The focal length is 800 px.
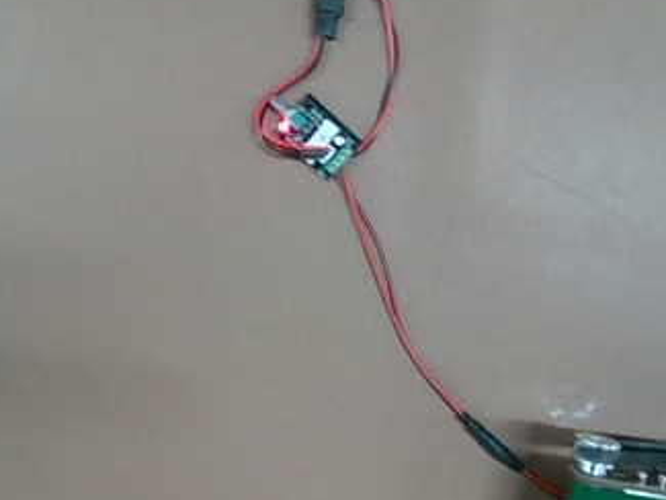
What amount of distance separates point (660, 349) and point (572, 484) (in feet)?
0.42

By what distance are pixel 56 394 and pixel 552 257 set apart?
1.173 feet

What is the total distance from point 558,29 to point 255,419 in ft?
1.10

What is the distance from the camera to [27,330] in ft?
1.75

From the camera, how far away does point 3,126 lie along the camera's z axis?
0.52 metres

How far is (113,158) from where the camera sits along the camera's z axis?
1.740ft

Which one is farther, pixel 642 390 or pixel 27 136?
pixel 642 390

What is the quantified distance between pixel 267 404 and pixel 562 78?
11.83 inches

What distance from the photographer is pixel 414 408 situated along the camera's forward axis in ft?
1.84

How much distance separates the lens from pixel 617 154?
55.9 cm

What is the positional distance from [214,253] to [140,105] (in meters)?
0.11

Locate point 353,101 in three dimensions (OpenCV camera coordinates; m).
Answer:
(0.013, -0.099, 0.541)

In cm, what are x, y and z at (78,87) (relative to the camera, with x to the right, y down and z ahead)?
(-17.0, -10.8, 52.5)

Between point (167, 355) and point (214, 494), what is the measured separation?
0.11 m

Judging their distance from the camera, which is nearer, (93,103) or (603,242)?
(93,103)

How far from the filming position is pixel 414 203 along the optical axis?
55.0cm

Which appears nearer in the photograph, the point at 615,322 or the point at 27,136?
the point at 27,136

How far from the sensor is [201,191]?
1.762ft

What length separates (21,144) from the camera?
524 mm

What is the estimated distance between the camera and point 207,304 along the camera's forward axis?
1.780 ft

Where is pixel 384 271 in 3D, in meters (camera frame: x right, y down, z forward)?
(0.034, 0.015, 0.551)
